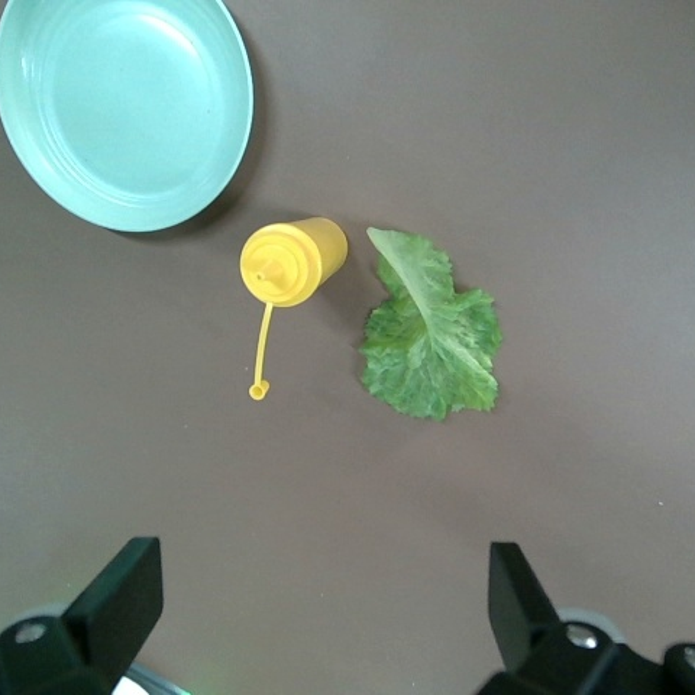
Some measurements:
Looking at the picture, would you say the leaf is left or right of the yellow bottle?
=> Right
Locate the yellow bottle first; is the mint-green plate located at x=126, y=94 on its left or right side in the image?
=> Left
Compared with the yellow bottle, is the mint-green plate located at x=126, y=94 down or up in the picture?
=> Up
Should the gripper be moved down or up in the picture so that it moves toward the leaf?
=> Up
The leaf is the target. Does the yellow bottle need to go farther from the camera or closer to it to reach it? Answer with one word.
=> Farther
